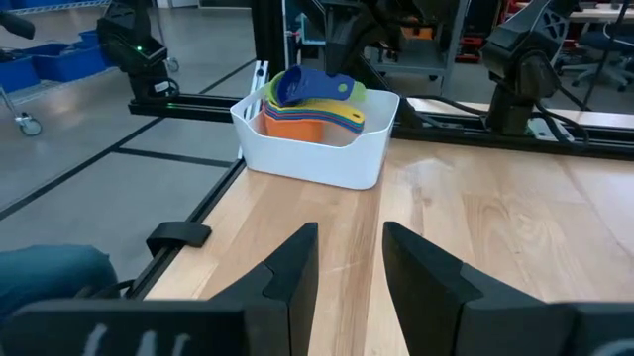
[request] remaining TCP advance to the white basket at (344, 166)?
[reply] 0.257 m
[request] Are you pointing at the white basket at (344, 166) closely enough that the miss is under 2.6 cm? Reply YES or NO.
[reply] NO
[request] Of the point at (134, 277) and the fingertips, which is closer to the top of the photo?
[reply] the fingertips
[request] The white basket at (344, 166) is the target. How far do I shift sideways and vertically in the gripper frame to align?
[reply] 0.018 m to the right / 0.061 m down
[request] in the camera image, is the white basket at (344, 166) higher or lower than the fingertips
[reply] higher
